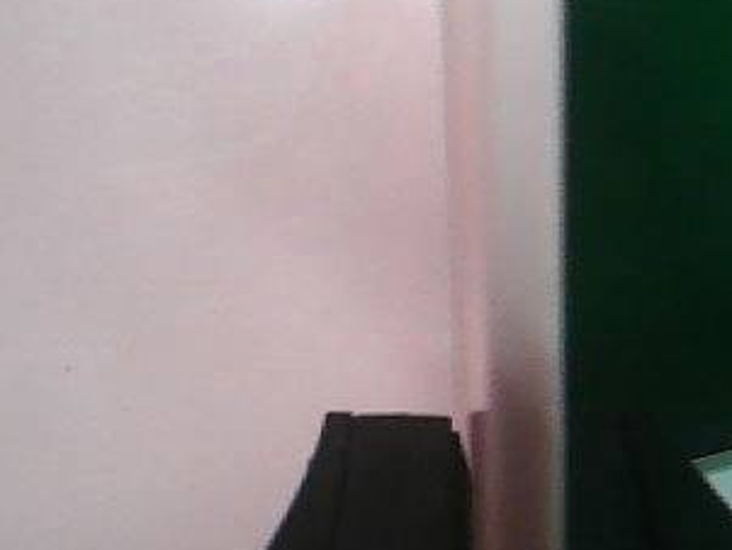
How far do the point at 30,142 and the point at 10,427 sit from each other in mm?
48

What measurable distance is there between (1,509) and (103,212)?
0.052m

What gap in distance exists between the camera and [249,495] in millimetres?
208

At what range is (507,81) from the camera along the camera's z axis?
180 millimetres

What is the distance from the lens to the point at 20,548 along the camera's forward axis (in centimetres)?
21.1

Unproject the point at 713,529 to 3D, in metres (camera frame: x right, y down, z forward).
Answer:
(0.026, 0.019, 0.088)

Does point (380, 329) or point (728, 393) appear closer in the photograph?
point (380, 329)

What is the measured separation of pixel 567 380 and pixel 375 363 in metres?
0.052

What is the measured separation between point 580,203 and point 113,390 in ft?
0.307

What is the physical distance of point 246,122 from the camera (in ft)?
0.665

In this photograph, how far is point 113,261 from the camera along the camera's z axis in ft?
0.679

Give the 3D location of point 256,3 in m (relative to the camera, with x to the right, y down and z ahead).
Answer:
(-0.018, -0.044, 0.194)

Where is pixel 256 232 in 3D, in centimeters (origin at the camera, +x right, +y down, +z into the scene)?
(-1.9, -0.7, 20.9)

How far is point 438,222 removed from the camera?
0.678ft

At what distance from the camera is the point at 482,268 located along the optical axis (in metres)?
0.192

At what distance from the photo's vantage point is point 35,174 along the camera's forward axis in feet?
0.662

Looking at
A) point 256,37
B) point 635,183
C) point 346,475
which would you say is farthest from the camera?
point 635,183

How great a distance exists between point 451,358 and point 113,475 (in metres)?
0.060

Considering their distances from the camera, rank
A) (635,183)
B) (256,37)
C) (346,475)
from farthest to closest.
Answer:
(635,183) → (256,37) → (346,475)

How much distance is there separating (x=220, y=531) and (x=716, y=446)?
11.0 centimetres

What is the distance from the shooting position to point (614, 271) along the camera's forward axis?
241 millimetres

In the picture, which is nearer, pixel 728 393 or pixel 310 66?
pixel 310 66

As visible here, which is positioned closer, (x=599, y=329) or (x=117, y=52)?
(x=117, y=52)
